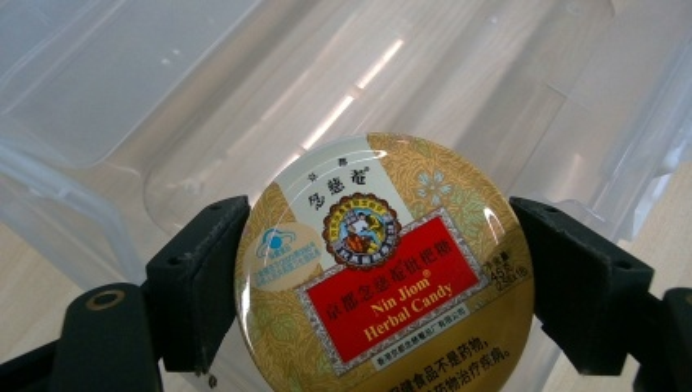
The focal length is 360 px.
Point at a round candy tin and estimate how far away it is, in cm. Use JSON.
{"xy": [385, 275], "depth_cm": 7.7}
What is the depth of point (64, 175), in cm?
20.2
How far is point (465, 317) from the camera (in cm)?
7.7
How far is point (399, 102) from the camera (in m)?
0.22
